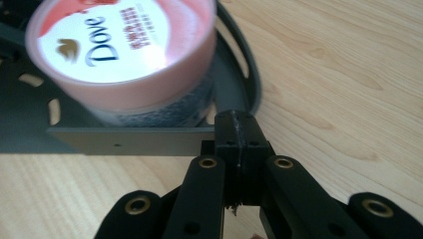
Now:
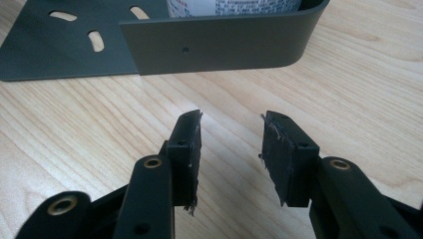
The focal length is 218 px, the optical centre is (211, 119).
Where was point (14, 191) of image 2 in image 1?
out of view
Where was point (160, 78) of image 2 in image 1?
[103, 159]
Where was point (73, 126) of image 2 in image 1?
[15, 207]
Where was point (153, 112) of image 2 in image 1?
[88, 197]
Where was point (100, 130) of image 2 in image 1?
[38, 214]
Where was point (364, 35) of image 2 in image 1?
[318, 121]
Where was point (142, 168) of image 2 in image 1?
on the gripper
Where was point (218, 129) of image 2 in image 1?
hidden
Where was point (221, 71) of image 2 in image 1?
[162, 156]
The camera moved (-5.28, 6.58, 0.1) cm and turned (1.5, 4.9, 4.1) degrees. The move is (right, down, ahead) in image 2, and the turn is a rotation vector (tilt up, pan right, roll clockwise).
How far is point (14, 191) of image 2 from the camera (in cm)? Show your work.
Same point in image 1: out of view, so can't triangulate
Estimated depth ≈ 10.9 cm
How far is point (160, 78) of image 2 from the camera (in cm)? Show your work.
Same point in image 1: (103, 159)
Lens distortion: small
Without the rotation = (103, 159) rotated by (-1.5, -4.9, -4.1) degrees = (82, 176)
Parallax in y = 176 - 78 = 98 px
Pixels from centre = 176 - 119 = 57 px
Depth = (focal length × move down - pixels from centre × move ahead) / parallax = (218 × 6.58 - 57 × 0.1) / 98 = (1434.44 - 5.7) / 98 = 1428.74 / 98 = 14.6 cm
